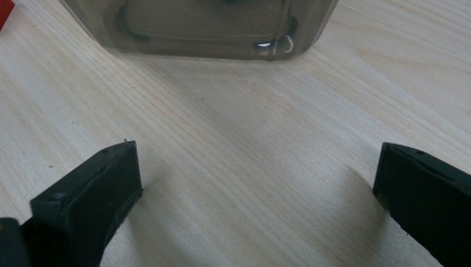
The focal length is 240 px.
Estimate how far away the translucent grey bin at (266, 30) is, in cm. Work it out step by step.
Real span: about 13.5 cm
Edge pixels: (87, 30), (321, 30)
Apparent span = 321 - 87 = 234 px
Depth = focal length * real span / apparent span = 240 * 13.5 / 234 = 13.8 cm
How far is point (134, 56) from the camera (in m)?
0.131
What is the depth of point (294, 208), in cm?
9.5
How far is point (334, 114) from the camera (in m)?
0.114
